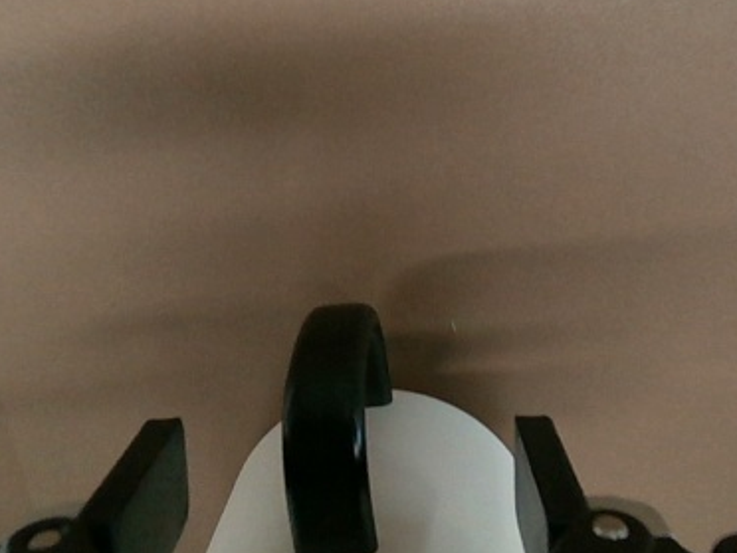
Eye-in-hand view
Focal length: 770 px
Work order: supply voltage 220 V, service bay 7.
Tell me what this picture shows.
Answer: A white, rounded object with a glossy black curved piece like a handle sits between two dark gripper fingers, against a plain brown surface with soft shadows.
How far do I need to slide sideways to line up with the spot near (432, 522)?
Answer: right: 18 millimetres
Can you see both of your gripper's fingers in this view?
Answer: Yes, one finger is visible on each side near the bottom.
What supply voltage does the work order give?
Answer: 220 V
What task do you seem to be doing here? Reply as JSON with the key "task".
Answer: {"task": "lining up the gripper with an object between its fingers, probably to grasp it"}
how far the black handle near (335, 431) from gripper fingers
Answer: 19 millimetres
